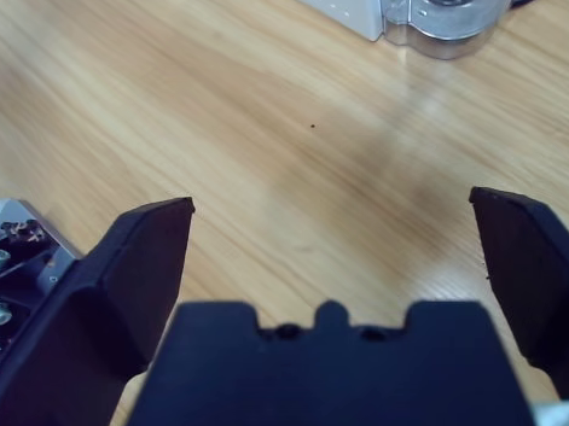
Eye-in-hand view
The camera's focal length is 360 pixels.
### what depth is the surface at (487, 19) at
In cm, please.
Approx. 20 cm.

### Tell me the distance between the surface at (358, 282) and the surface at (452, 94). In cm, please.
Approx. 15 cm.

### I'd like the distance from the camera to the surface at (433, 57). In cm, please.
Approx. 24 cm.

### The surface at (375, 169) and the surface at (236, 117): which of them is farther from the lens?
The surface at (236, 117).

